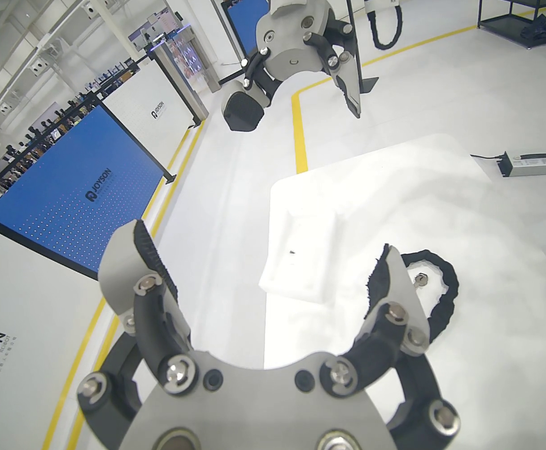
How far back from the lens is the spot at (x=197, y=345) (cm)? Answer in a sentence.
From where the picture was taken, the spot at (x=197, y=345) is about 122.4 centimetres away.
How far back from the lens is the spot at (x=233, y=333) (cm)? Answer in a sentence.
From where the picture was taken, the spot at (x=233, y=333) is about 119.1 centimetres away.
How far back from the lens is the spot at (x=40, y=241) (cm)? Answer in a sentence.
From where the picture was taken, the spot at (x=40, y=241) is about 134.4 centimetres away.
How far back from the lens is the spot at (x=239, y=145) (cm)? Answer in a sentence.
From where the picture was taken, the spot at (x=239, y=145) is about 256.6 centimetres away.
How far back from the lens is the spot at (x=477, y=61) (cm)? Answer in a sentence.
From where the picture was taken, the spot at (x=477, y=61) is about 182.0 centimetres away.
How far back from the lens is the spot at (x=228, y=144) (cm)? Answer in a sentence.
From where the picture was taken, the spot at (x=228, y=144) is about 270.1 centimetres away.
